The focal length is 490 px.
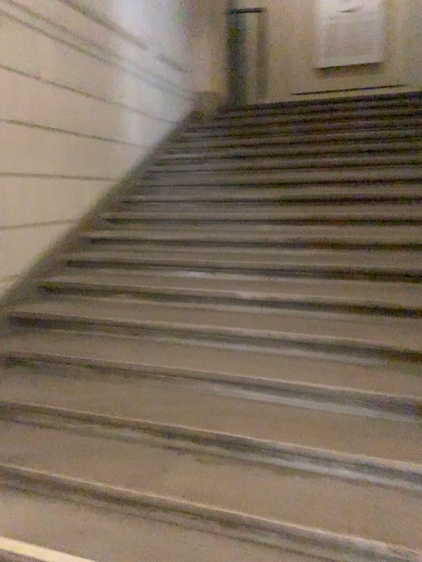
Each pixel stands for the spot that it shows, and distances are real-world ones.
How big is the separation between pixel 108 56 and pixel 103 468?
12.1 feet

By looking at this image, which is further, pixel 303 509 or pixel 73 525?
pixel 73 525

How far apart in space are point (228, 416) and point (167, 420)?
286 mm

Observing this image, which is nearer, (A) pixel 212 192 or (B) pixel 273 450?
(B) pixel 273 450

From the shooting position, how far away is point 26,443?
2291 mm

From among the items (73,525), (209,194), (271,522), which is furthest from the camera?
(209,194)

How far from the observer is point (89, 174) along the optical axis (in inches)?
163

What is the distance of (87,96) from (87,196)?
2.73 ft

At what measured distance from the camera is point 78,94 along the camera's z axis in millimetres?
3947

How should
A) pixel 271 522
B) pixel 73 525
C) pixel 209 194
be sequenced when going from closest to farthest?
pixel 271 522 → pixel 73 525 → pixel 209 194

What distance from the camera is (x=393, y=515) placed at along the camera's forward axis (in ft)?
5.78

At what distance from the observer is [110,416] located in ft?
7.70

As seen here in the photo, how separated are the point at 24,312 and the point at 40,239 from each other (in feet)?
2.47

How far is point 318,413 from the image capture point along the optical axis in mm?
2212

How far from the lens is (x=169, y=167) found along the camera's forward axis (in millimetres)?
4910

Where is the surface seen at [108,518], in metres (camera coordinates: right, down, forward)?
(-0.42, 0.96, 1.97)

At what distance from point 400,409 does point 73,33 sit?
3.63m

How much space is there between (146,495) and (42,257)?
84.4 inches

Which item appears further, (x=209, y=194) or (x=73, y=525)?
(x=209, y=194)

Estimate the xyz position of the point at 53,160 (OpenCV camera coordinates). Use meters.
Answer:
(-1.19, -0.91, 3.66)

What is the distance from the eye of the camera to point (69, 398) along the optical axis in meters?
2.47

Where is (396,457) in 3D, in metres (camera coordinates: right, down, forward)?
(0.73, 0.69, 1.91)

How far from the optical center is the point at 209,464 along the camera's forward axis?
2.10m
